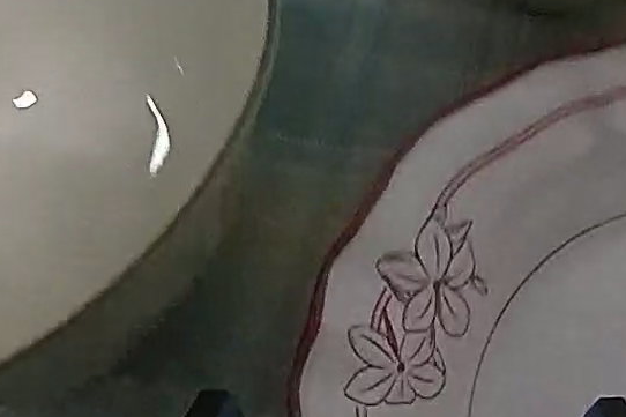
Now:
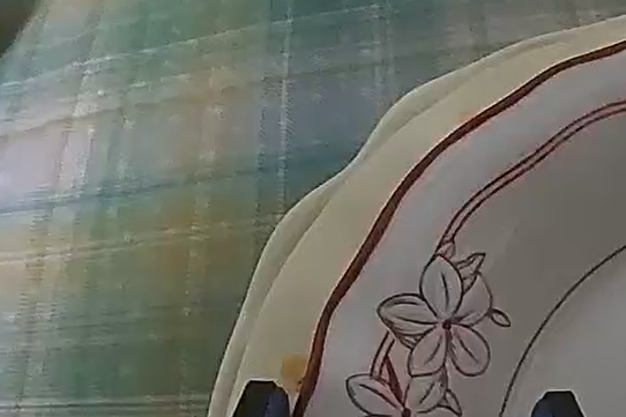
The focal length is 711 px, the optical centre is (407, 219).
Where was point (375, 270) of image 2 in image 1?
moved
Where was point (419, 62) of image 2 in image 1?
out of view
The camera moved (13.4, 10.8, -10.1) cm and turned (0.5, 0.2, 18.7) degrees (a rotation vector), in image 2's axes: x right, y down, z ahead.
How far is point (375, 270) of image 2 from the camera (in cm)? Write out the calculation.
In image 1: it moved, so can't triangulate
Depth by eye ~ 12.6 cm
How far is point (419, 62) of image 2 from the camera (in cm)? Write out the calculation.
In image 1: out of view, so can't triangulate
Depth by eye ~ 21.7 cm
